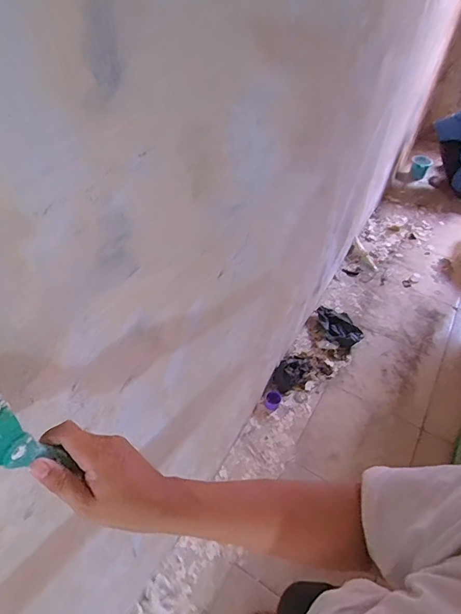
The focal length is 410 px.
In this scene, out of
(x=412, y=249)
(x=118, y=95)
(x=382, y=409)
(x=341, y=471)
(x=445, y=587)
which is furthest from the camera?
(x=412, y=249)

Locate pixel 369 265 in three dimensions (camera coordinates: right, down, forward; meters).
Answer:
(0.799, -0.240, 2.339)

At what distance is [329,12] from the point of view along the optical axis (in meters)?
1.039

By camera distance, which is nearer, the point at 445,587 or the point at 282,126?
the point at 445,587

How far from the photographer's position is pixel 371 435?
1656 millimetres

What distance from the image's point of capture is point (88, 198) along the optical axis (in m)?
0.384

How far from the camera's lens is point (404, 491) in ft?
1.231

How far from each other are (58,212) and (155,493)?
0.929 ft

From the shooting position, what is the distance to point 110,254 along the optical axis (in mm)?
450

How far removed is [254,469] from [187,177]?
1278mm

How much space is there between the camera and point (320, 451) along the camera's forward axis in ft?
5.035

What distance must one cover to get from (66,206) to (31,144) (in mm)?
63

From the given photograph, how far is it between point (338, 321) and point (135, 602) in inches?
54.91

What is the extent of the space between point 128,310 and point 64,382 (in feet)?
0.380

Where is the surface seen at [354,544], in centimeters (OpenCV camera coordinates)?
(12.3, 23.5, 40.3)

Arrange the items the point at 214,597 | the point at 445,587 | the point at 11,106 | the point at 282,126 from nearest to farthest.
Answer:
the point at 445,587
the point at 11,106
the point at 282,126
the point at 214,597

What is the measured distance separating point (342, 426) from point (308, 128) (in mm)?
1172

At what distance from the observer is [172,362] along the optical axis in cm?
74.4

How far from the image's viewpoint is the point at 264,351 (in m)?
1.439

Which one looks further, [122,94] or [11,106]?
[122,94]

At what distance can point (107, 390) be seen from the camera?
55.6 centimetres

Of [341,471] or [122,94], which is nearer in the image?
[122,94]

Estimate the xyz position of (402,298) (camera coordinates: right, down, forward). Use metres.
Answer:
(0.927, -0.043, 2.196)
